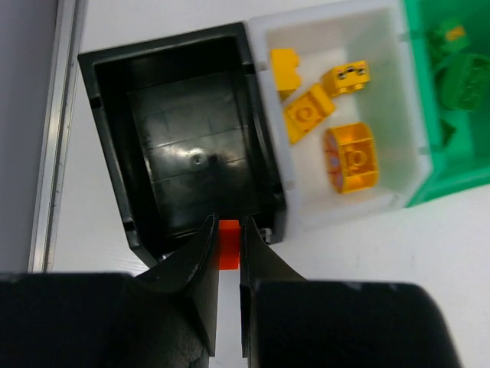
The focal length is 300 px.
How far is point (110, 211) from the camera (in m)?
0.289
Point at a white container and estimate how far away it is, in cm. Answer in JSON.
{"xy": [332, 34], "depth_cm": 24.9}
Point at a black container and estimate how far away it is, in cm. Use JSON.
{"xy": [176, 103], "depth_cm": 28.4}
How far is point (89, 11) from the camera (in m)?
0.277
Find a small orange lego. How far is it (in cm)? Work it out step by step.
Pixel: (347, 78)
Edges: (342, 65), (350, 93)
Size in pixels = √((350 − 342)² + (93 − 65)²) = 29 px
Actual size ≈ 2.7 cm
Distance from the camera = focal length × actual size ÷ size in pixels = 300 × 2.7 ÷ 29 = 27.9 cm
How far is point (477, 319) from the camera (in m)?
0.342
